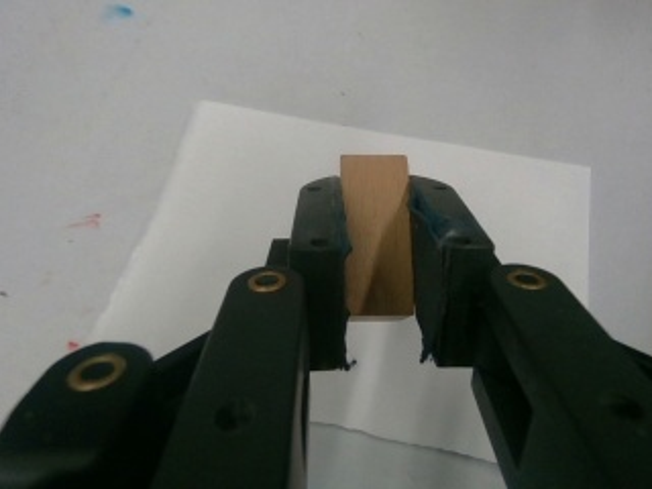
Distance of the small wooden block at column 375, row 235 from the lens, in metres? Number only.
0.103
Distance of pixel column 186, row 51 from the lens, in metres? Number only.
0.183
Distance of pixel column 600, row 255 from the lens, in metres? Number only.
0.145
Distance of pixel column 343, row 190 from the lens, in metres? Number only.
0.105
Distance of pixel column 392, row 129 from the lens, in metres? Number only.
0.165
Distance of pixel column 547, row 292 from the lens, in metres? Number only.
0.074
